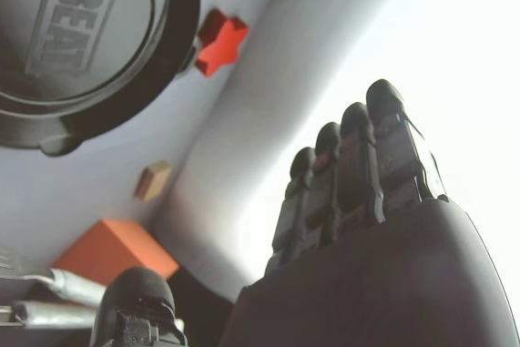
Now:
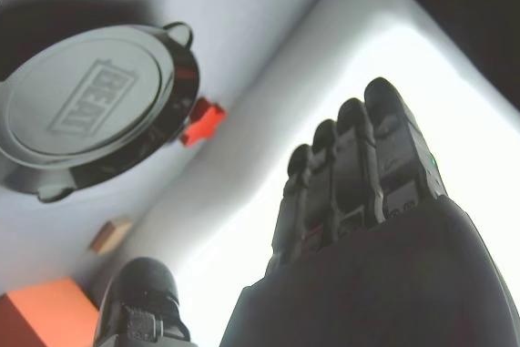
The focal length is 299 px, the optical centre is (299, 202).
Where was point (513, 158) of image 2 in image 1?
out of view
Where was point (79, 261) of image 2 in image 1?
[129, 208]
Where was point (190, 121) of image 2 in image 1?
[202, 44]
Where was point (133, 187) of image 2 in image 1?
[160, 129]
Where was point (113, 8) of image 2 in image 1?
out of view
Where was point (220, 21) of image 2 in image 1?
out of view
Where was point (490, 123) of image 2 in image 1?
out of view
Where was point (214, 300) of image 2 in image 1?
[263, 241]
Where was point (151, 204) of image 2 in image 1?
[188, 146]
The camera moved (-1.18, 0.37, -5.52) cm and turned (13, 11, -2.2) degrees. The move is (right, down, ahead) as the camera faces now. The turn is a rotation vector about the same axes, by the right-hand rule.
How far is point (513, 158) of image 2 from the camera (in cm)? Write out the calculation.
Match in image 1: out of view, so can't triangulate
Estimated depth ≈ 36.7 cm
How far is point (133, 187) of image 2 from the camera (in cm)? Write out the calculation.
Match in image 1: (160, 129)
Lens distortion: small
With the camera's turn undone = (160, 129) rotated by (-13, -11, 2.2) degrees = (90, 187)
Disparity in x = 90 - 133 = -43 px
Pixels from centre = 90 - 299 = -209 px
Depth = (focal length · move right - pixels from centre · move ahead) / disparity = (299 · (-1.18) - (-209) · (-5.52)) / (-43) = (-352.82 - 1153.68) / (-43) = -1506.5 / (-43) = 35.0 cm
